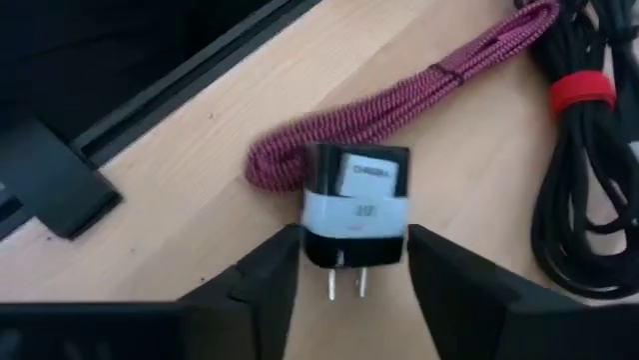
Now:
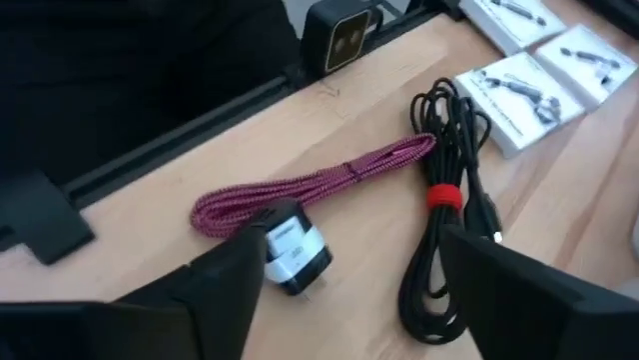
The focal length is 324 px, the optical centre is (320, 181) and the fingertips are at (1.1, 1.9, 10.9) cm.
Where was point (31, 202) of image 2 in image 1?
[35, 165]
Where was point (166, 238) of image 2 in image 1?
[207, 193]
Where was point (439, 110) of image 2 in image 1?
out of view
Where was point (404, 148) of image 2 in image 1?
[511, 30]
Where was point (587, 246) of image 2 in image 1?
out of view
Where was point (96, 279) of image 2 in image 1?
[130, 251]
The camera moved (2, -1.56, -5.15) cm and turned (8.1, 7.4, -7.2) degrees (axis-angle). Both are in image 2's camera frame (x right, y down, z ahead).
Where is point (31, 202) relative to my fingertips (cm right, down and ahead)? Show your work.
In image 1: (35, 165)
Lens distortion: small
Without the rotation = (35, 165) rotated by (-8.1, -7.4, 7.2) degrees = (-45, 169)
Shift in x = -45 − 31 = -76 px
Pixels from centre = -45 − 320 = -365 px
Depth = (focal length × move right − pixels from centre × move ahead) ÷ shift = (324 × 2 − (-365) × (-5.15)) ÷ (-76) = (648 − 1879.75) ÷ (-76) = -1231.75 ÷ (-76) = 16.2 cm
Right of the camera ≈ -14.7 cm
Down from the camera ≈ 1.0 cm
Offset = (right, down, depth) − fingertips = (-14.7, 1.0, 16.2) − (1.1, 1.9, 10.9) = (-15.8, -0.9, 5.3) cm
Would closing now pinch that exact spot? no
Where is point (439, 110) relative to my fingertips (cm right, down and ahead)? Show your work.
In image 1: out of view, so can't triangulate
Depth ≈ 25.0 cm
Right of the camera = (x − centre x) × depth ÷ focal length = (439 − 320) × 25.0 ÷ 324 = 9.2 cm
Down from the camera = (y − centre y) × depth ÷ focal length = (110 − 181) × 25.0 ÷ 324 = -5.5 cm
Offset = (right, down, depth) − fingertips = (9.2, -5.5, 25.0) − (1.1, 1.9, 10.9) = (8.1, -7.4, 14.1) cm
Would closing now pinch that exact spot? no
